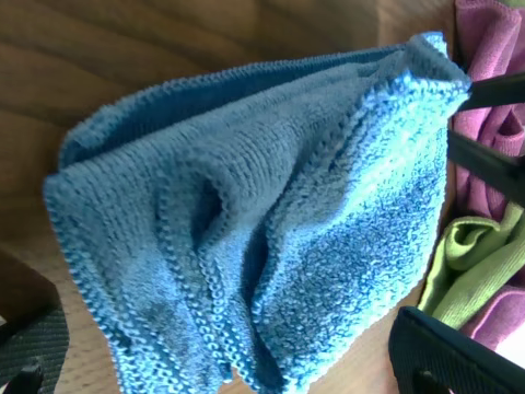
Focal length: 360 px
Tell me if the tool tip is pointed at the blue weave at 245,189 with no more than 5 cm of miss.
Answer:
Yes.
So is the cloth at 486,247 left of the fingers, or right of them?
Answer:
Compared with the jaws, the cloth at 486,247 is off to the right.
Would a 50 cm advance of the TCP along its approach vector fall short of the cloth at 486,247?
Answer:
No.
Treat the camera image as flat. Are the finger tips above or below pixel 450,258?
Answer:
In the camera image, the finger tips are below pixel 450,258.
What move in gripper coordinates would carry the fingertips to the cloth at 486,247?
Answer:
The hand-frame displacement from the fingertips to the cloth at 486,247 is 24.5 cm to the right, 11.5 cm down and 20.5 cm forward.
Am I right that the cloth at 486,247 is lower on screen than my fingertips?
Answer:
No.
